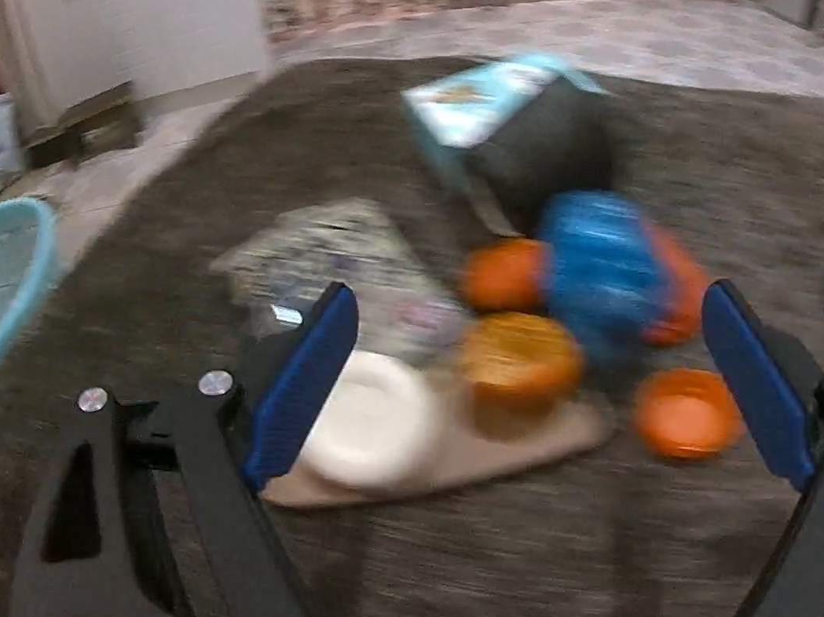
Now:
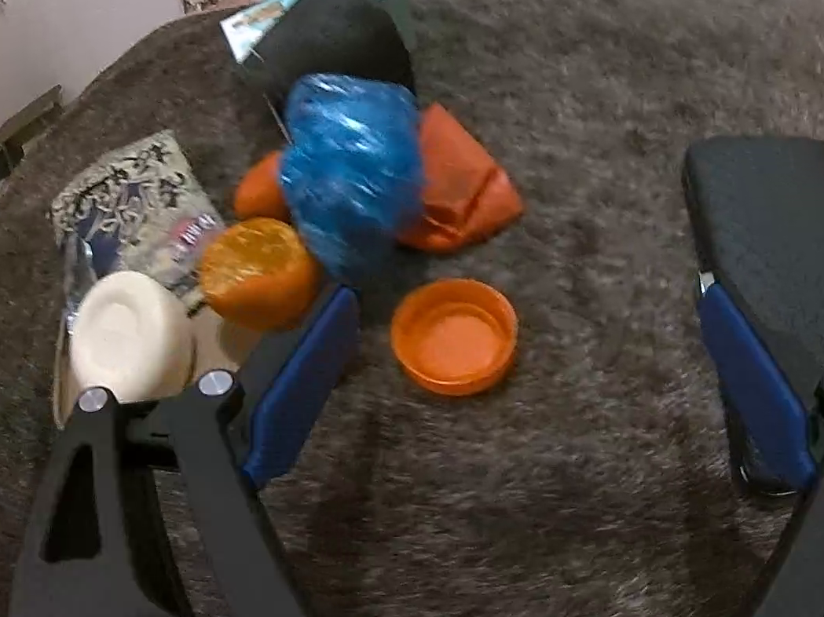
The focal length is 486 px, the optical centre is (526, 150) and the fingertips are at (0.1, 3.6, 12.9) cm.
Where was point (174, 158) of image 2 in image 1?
[389, 235]
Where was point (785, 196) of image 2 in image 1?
out of view
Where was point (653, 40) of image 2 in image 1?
[795, 158]
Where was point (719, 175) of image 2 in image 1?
out of view
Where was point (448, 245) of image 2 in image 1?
[671, 339]
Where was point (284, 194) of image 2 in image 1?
[548, 297]
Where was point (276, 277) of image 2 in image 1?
[555, 371]
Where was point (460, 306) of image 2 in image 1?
[689, 390]
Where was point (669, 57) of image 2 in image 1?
[809, 176]
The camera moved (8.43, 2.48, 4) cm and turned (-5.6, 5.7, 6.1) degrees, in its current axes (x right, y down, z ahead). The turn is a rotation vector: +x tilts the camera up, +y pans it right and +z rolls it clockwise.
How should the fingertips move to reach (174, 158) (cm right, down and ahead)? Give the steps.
Match in image 1: (389, 235)
Lens distortion: too large to triangulate
Depth ≈ 19.8 cm
Right of the camera ≈ -17.8 cm
Down from the camera ≈ 0.4 cm
Offset = (right, down, depth) − fingertips = (-17.8, 0.4, 19.8) − (0.1, 3.6, 12.9) = (-17.9, -3.2, 6.9) cm
If I closed now, would that point be between the fingertips? no
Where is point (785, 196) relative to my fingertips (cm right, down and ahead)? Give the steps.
Match in image 1: out of view, so can't triangulate
Depth ≈ 17.9 cm
Right of the camera ≈ 10.6 cm
Down from the camera ≈ 1.9 cm
Offset = (right, down, depth) − fingertips = (10.6, 1.9, 17.9) − (0.1, 3.6, 12.9) = (10.5, -1.7, 5.0) cm
If I closed now, would that point be between the fingertips? no
